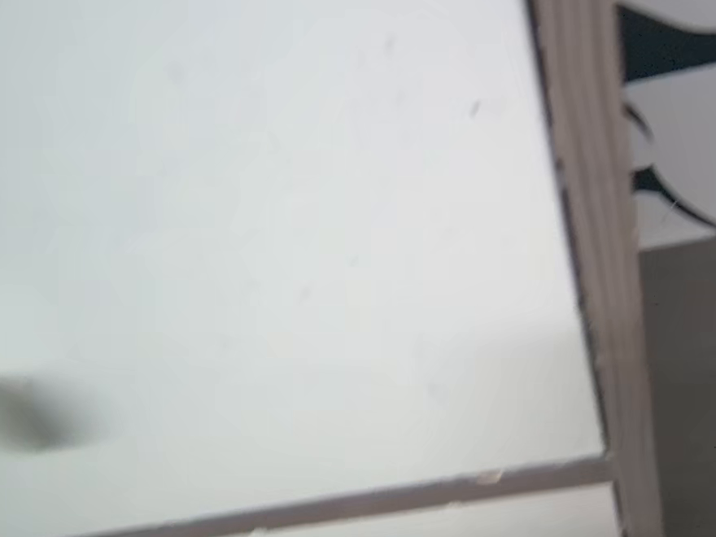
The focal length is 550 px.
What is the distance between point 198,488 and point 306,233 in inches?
3.32

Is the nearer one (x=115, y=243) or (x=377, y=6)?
(x=377, y=6)

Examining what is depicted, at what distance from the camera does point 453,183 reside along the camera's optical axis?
9.6 cm

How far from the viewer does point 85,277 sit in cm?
12.3

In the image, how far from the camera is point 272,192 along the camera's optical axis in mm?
105

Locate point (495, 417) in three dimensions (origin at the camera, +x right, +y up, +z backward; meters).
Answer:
(0.031, -0.032, -0.120)

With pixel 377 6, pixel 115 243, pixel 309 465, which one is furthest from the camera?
pixel 309 465

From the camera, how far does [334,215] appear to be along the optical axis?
10.5cm

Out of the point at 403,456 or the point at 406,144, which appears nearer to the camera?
the point at 406,144

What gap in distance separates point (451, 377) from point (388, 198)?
0.04m

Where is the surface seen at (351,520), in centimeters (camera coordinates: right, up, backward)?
(-0.2, -6.7, -15.3)

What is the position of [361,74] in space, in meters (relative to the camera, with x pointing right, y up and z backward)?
(0.002, 0.027, -0.092)

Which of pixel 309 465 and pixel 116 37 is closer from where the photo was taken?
pixel 116 37

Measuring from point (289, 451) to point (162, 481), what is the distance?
0.04 meters

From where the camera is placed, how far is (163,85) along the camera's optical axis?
101 millimetres

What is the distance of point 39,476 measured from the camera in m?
0.16

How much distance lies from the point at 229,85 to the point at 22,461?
115 mm

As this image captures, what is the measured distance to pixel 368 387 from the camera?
12.3cm

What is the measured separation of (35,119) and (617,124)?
94 millimetres

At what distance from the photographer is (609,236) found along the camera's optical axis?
93mm

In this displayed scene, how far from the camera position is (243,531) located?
165 mm

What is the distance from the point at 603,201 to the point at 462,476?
0.250 feet

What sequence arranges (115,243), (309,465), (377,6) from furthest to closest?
(309,465), (115,243), (377,6)
